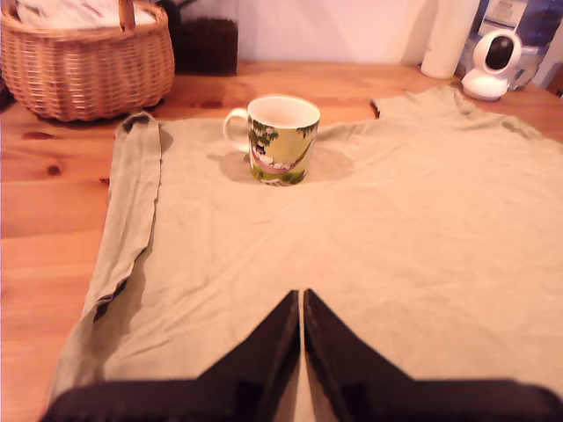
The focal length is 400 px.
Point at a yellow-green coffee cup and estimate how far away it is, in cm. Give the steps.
Location: (286, 154)
Edge pixels: (223, 126), (312, 147)
Span in the image = sqrt((312 - 223)^2 + (147 - 126)^2) = 91 px
True span ≈ 10.6 cm
Depth = focal length * true span / span in the image = 400 * 10.6 / 91 = 46.6 cm
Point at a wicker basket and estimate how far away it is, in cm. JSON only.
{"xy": [108, 72], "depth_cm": 50.0}
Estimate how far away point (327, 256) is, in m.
0.38
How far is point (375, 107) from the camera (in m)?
0.69
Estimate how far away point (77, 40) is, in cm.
45.6
